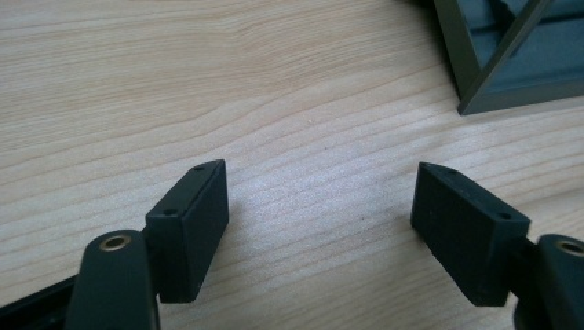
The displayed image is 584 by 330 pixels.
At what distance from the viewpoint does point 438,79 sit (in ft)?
0.474

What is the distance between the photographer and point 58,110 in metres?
0.133

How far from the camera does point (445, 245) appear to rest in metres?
0.074

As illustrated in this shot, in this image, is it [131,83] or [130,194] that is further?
[131,83]

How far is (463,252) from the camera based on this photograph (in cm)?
6.7

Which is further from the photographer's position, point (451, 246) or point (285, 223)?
point (285, 223)

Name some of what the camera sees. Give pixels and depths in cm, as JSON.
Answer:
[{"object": "basket", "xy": [496, 61], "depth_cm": 11.0}]

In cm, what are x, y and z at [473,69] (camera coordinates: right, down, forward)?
(7.7, -4.1, 12.6)

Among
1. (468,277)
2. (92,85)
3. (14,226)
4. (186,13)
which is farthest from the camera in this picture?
(186,13)

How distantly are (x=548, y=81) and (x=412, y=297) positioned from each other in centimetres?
10.8

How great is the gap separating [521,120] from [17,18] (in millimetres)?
261

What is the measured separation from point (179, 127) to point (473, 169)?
0.124m

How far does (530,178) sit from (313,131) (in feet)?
0.297

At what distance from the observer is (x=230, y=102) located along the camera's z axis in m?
0.136

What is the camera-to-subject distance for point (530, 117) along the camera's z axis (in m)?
0.134

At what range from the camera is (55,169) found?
0.119 metres

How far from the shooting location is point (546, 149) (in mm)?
126

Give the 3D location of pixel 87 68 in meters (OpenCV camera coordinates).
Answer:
(-0.100, -0.048, 0.145)
